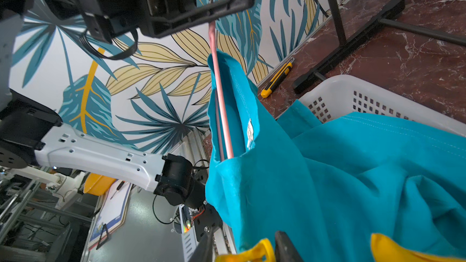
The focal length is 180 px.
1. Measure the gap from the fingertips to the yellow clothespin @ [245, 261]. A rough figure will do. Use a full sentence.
From the end effector fingertips to the yellow clothespin @ [245, 261] it is 0.01 m.
